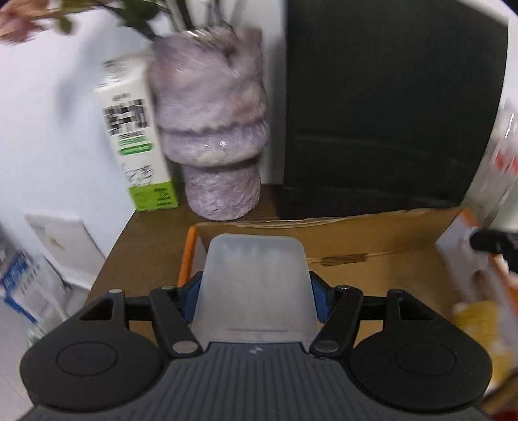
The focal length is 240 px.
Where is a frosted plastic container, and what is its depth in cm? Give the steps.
Location: (255, 285)
Endpoints: (199, 291), (312, 291)
Span in the image = 312 - 199 = 113 px
Actual span ~ 5.6 cm
Depth = focal length * actual span / span in the image = 240 * 5.6 / 113 = 11.9 cm
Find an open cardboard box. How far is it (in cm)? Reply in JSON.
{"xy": [372, 233], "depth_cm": 24.7}
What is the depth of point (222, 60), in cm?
18.3
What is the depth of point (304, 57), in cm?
17.9
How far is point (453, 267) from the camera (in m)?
0.233
